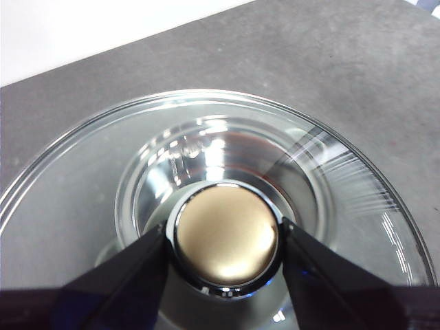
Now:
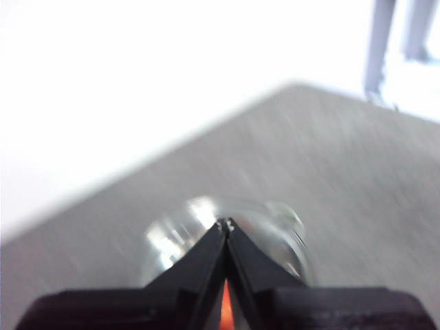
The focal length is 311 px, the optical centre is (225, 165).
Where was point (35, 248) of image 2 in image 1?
[13, 122]
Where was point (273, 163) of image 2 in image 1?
[302, 73]
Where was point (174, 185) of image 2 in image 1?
[180, 77]
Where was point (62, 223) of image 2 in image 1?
[46, 98]
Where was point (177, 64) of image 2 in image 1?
out of view
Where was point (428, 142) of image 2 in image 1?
out of view
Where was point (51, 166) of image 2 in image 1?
[32, 24]
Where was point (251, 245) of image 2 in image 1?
on the gripper
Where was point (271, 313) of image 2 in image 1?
on the gripper
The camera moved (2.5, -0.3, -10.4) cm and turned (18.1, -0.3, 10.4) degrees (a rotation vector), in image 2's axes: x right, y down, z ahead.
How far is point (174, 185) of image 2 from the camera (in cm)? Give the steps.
Same point in image 1: (180, 77)
Lens distortion: small
With the camera's turn undone = (180, 77) rotated by (-18.1, 0.3, -10.4) degrees = (177, 186)
Parallax in x = 177 - 174 = 3 px, too small to triangulate
Depth by eye ≈ 79.5 cm
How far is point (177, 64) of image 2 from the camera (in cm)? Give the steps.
Same point in image 1: out of view, so can't triangulate
Depth by eye ≈ 85.5 cm
